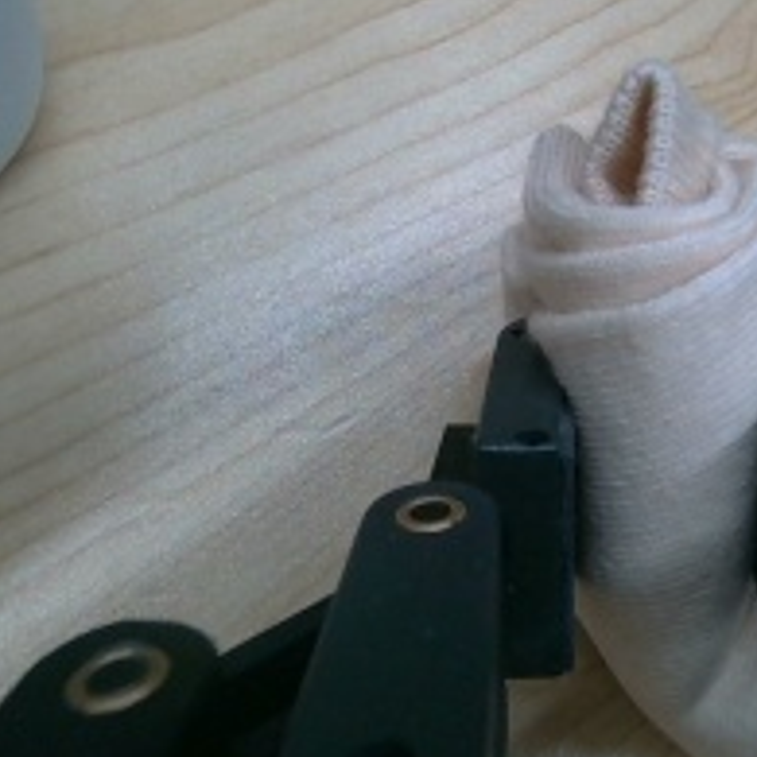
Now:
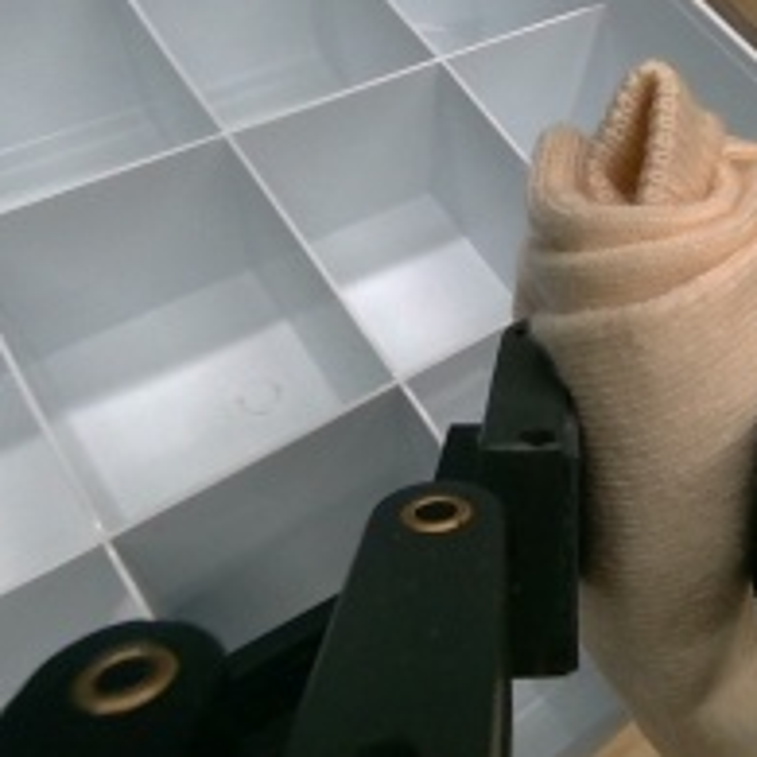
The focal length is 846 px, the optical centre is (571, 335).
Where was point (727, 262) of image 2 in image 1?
moved
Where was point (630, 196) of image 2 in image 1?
moved
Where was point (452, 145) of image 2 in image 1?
out of view
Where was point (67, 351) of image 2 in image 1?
out of view
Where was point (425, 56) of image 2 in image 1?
out of view
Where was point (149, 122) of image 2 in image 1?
out of view
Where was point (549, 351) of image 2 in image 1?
on the gripper
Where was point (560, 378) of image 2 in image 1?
on the gripper
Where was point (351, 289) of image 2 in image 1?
out of view
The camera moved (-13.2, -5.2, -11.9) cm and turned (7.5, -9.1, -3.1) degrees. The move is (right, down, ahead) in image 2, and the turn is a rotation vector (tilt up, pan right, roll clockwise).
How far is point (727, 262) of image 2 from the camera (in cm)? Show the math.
Match in image 1: it moved, so can't triangulate
Estimated depth ≈ 8.2 cm
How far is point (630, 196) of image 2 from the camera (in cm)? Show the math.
Match in image 1: it moved, so can't triangulate
Estimated depth ≈ 9.0 cm
